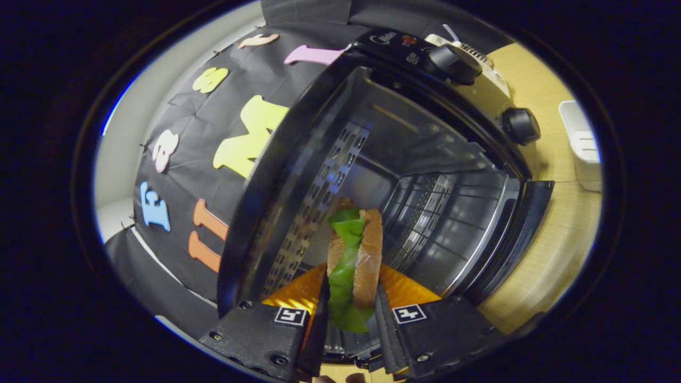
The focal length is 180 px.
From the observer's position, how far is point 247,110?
1.694 ft

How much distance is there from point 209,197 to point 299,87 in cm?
59.1

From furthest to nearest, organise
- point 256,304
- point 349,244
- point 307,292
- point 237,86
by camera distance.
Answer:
point 237,86
point 349,244
point 307,292
point 256,304

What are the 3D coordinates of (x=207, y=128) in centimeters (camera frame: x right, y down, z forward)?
(-58.5, -32.6, 50.8)

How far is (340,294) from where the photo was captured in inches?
3.79

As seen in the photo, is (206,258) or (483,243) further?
(206,258)

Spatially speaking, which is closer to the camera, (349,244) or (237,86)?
(349,244)

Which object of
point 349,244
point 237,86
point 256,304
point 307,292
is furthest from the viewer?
point 237,86

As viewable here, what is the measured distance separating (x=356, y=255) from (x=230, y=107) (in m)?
0.783

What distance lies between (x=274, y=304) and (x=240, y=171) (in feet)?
1.969

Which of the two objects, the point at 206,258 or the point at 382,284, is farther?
the point at 206,258

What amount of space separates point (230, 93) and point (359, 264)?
855 millimetres

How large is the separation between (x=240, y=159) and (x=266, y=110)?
22.8 centimetres

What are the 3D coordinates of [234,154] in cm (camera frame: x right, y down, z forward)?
(-40.4, -17.4, 53.0)

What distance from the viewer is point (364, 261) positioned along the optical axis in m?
0.101

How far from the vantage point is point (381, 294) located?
8.6 cm

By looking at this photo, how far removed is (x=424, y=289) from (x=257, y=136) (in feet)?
2.124

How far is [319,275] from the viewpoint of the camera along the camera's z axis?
4.47 inches

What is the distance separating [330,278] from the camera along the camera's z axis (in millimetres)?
102

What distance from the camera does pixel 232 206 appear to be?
0.533m

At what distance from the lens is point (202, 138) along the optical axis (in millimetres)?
509

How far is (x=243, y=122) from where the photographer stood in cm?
52.1

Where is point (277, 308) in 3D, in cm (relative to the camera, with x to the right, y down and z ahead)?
(-3.0, 6.0, 5.9)
